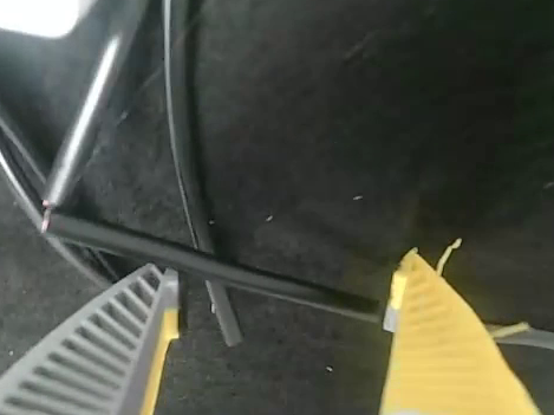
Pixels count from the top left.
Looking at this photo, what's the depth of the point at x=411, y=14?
95 mm
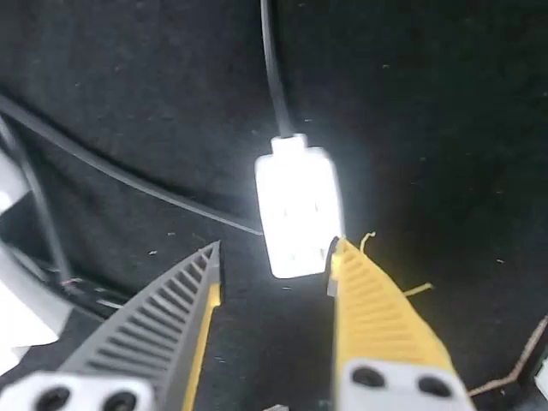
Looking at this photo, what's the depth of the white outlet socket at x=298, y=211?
150 mm
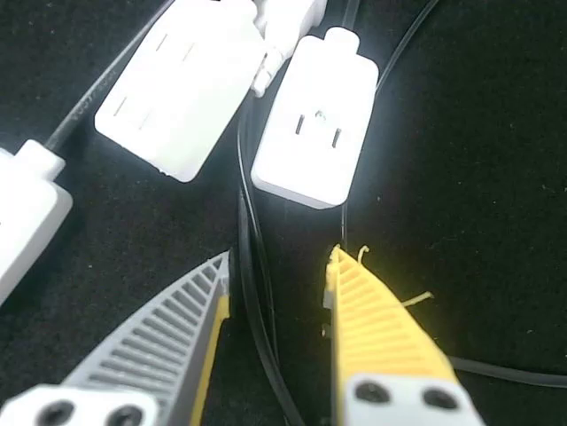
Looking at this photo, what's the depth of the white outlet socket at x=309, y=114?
126 mm
